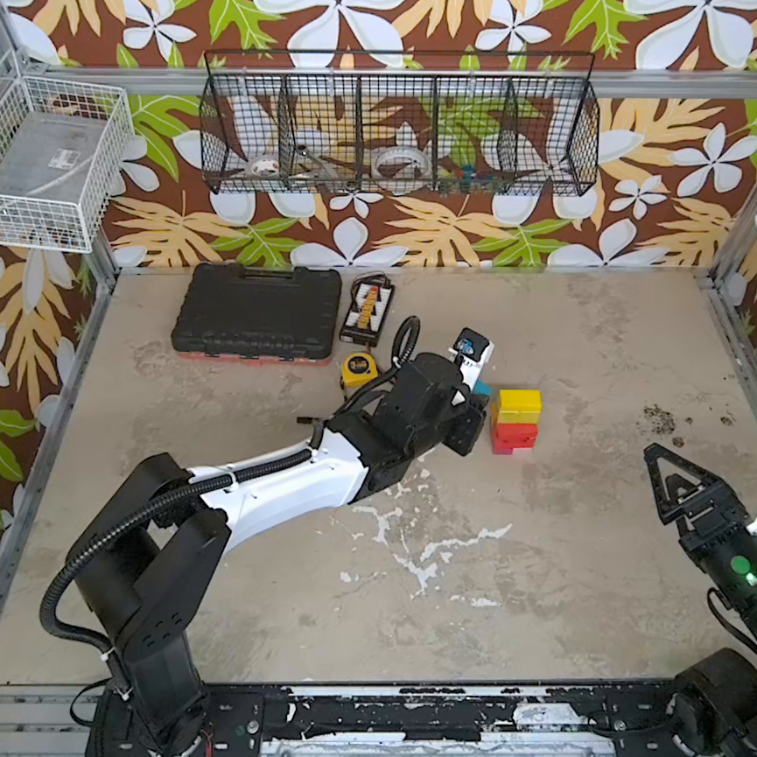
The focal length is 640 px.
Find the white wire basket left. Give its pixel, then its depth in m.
(35, 161), 0.869 m
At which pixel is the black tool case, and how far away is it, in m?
(238, 313), 1.105 m
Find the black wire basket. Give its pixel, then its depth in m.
(337, 121), 1.006 m
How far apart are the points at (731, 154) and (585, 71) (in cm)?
33.2
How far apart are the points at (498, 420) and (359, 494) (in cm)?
37.3
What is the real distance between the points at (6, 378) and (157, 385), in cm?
22.3
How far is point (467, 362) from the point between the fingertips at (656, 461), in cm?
22.6
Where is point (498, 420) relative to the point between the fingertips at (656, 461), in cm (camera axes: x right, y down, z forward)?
-11.7, -0.7, 27.2
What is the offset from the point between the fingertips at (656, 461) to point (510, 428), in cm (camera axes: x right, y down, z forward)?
-9.7, 0.5, 28.1
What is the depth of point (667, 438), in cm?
100.7
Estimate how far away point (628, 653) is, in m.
0.816
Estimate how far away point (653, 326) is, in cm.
116.3
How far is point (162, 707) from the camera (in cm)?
61.6
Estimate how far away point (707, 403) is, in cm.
104.5
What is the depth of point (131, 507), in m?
0.483
